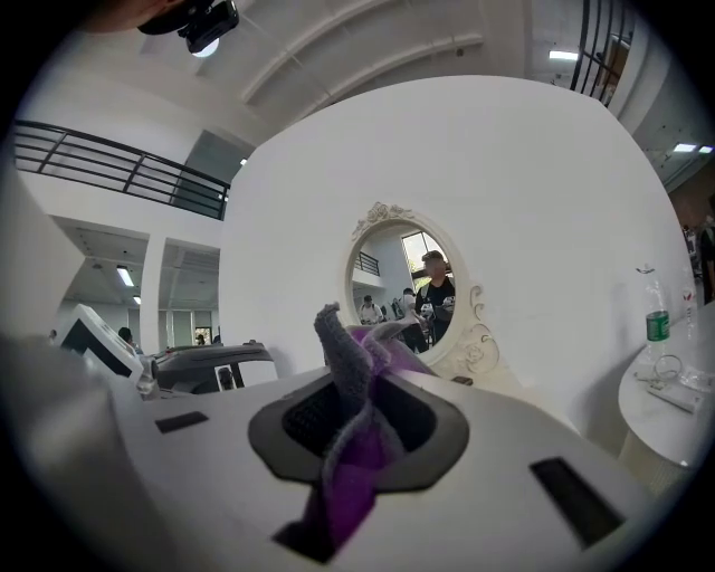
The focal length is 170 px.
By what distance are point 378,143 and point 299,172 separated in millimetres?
668

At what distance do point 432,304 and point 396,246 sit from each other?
0.288 m

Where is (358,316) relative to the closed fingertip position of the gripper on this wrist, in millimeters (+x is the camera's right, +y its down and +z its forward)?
(-7, 101, 667)

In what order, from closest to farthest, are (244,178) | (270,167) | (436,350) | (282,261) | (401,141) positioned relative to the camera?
(436,350) < (401,141) < (282,261) < (270,167) < (244,178)

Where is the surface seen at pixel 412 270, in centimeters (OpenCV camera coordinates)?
(20.9, -5.1, 66.5)

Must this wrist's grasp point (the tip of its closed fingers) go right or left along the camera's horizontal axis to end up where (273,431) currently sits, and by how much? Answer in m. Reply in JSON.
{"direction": "left", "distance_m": 0.023}

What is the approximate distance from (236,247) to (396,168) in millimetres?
1803

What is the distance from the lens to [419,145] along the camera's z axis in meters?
0.649

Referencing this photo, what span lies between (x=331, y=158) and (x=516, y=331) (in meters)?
1.318

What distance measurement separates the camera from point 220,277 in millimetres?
1840

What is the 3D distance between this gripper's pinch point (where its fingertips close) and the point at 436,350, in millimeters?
562

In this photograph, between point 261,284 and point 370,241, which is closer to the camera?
point 370,241

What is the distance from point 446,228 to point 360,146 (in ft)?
2.400

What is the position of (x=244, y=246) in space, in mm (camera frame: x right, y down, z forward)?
(-1176, -374, 1486)

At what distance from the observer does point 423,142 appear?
63.9cm

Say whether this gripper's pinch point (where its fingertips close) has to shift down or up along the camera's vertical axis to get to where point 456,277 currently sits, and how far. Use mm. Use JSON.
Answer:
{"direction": "up", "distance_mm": 73}

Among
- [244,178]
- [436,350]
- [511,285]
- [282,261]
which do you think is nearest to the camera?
[511,285]

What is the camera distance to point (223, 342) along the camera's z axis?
1.629m

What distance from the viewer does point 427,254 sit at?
24.91 inches

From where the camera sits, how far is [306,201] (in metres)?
1.019

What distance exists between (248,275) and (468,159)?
5.664 feet

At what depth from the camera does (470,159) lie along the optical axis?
52.5 centimetres

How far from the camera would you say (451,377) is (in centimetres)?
51.4

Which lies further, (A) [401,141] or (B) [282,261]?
(B) [282,261]

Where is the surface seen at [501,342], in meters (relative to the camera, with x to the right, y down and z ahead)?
(0.459, 0.194, 0.445)

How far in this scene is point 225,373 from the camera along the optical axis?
56.1cm

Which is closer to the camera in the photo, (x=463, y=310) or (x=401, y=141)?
(x=463, y=310)
